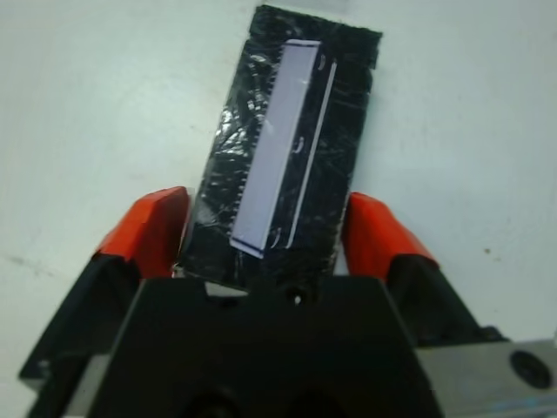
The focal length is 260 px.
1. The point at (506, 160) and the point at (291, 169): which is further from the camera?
The point at (506, 160).
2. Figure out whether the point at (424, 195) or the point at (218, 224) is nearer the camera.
The point at (218, 224).
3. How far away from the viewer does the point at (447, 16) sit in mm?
134 millimetres.
